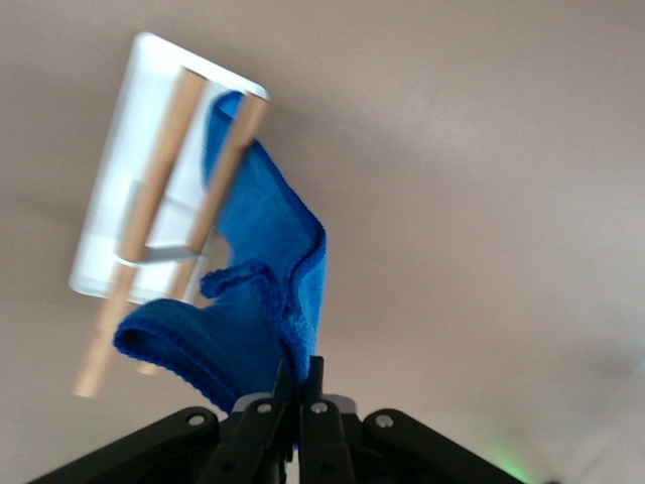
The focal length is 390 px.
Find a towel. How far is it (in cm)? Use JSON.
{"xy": [227, 347], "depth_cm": 15.9}
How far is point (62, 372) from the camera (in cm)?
40.8
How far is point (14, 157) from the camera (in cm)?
30.7
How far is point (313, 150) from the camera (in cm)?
38.7
